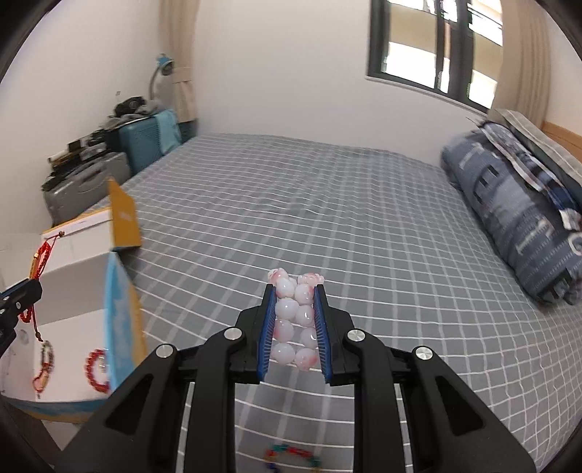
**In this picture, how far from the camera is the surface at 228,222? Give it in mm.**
Estimated at 577 millimetres.

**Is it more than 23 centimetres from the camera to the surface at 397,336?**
Yes

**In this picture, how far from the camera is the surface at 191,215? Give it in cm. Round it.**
Close to 59 centimetres.

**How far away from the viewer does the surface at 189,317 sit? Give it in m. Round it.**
Somewhere near 0.33 metres.

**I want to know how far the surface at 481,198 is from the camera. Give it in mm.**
It's roughly 615 millimetres from the lens.

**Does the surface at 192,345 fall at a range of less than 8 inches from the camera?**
No

